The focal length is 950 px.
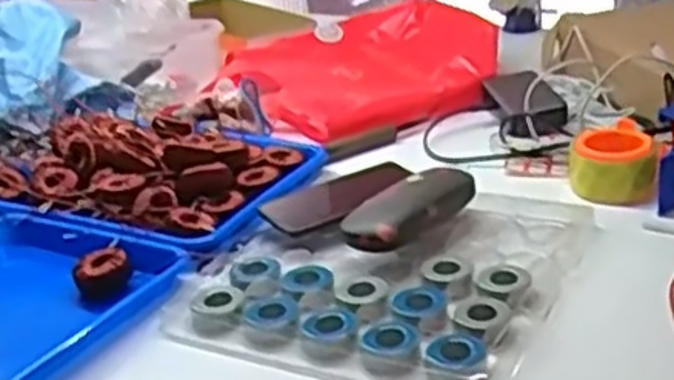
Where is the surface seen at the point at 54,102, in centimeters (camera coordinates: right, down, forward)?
(-34.3, -10.7, 117.1)

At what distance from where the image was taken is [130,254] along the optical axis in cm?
84.9

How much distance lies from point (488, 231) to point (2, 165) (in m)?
0.543

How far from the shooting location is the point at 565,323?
2.386 feet

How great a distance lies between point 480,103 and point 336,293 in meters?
0.449

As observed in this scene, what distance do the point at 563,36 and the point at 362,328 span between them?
65.4cm

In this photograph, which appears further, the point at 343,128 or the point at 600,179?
the point at 343,128

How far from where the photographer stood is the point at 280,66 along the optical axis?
1.257 meters

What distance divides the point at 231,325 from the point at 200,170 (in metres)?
0.238

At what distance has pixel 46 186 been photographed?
965 millimetres

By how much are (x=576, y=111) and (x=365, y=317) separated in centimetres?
51.2

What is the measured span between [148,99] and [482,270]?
2.180 feet

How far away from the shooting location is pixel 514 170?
102.7 centimetres

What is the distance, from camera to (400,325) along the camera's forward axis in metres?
0.739

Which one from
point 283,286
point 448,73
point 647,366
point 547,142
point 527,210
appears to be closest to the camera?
point 647,366

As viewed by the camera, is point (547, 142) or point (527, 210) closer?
point (527, 210)

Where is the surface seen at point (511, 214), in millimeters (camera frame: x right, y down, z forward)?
(166, 23, 895)

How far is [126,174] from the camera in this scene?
96.7 cm

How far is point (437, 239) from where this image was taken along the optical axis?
86.7 centimetres

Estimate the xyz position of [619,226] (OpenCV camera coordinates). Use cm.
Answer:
(26.4, 3.5, 87.8)

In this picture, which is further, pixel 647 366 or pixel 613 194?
pixel 613 194

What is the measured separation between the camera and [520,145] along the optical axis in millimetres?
1062

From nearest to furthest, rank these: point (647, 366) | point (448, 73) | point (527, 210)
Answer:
1. point (647, 366)
2. point (527, 210)
3. point (448, 73)
